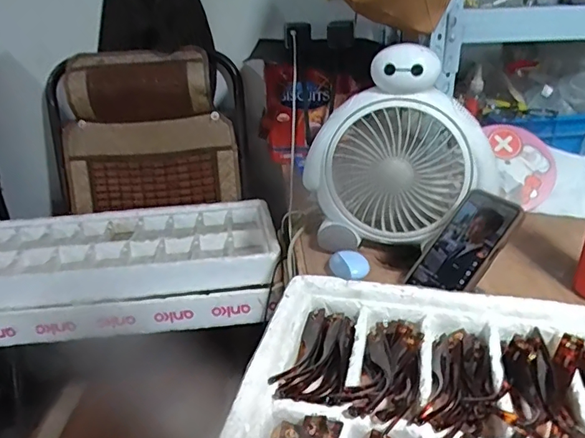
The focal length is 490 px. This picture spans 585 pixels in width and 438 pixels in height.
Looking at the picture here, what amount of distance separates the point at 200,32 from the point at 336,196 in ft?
2.178

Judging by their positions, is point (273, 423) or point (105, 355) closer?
point (273, 423)

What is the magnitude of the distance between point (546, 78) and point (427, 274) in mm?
662

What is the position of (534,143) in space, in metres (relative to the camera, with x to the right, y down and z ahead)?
(0.440, -0.138, 0.886)

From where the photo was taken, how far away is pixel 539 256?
2.696 ft

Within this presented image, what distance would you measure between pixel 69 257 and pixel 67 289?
169 millimetres

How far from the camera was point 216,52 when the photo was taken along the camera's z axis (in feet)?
3.885

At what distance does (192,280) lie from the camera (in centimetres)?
81.9

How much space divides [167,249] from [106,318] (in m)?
0.207

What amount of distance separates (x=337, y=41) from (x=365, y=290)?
0.670 meters

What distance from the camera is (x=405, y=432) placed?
15.43 inches

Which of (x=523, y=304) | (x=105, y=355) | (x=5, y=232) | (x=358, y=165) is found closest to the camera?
(x=523, y=304)

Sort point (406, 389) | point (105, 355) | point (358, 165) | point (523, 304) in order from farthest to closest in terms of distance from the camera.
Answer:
point (105, 355) > point (358, 165) > point (523, 304) > point (406, 389)

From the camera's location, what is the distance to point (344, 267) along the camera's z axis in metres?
0.681

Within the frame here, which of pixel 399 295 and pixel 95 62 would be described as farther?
pixel 95 62

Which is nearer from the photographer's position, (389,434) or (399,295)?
(389,434)

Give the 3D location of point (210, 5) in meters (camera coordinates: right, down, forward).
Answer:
(-0.189, -0.492, 1.118)

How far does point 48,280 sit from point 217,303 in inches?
11.02

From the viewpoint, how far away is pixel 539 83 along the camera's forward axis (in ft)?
3.341

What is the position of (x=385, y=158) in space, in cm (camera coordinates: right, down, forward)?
(13.1, -8.6, 68.6)

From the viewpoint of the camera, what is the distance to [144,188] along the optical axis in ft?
4.004

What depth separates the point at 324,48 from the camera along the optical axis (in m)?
1.041

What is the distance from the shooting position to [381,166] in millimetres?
688
